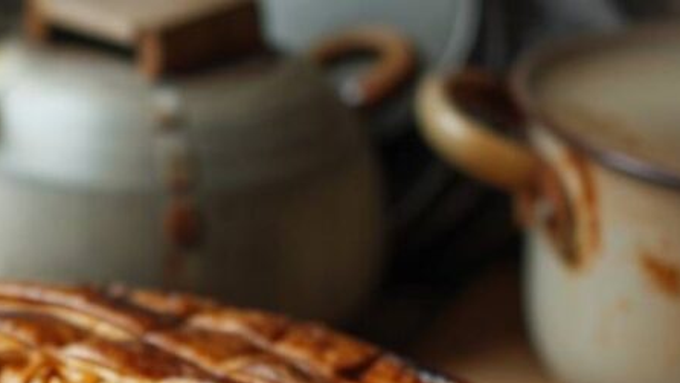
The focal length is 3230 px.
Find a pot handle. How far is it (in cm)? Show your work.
Position in the image: (473, 131)
Opposite edges: (427, 75), (531, 193)
Size in pixels = √((531 - 427)² + (193 - 75)²) = 157 px
Real size ≈ 4.9 cm
Distance from the camera = focal length × real size / size in pixels = 3230 × 4.9 / 157 = 100.8 cm
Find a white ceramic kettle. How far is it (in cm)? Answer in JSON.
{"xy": [156, 171], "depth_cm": 105.2}
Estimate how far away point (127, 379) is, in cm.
86.7
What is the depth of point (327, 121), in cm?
107.7
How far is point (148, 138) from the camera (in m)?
1.052
